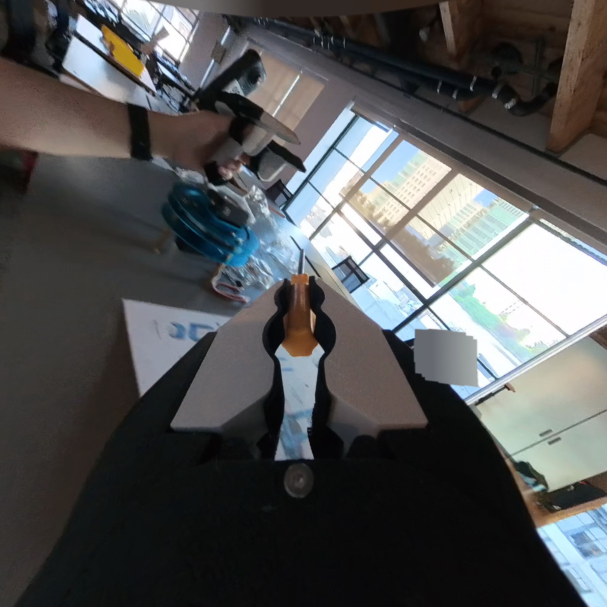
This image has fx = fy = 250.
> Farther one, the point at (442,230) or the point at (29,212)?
point at (442,230)
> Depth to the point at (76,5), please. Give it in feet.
11.7
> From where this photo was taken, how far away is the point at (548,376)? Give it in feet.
8.9
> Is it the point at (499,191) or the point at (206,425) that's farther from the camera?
point at (499,191)
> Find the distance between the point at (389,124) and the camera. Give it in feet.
13.8
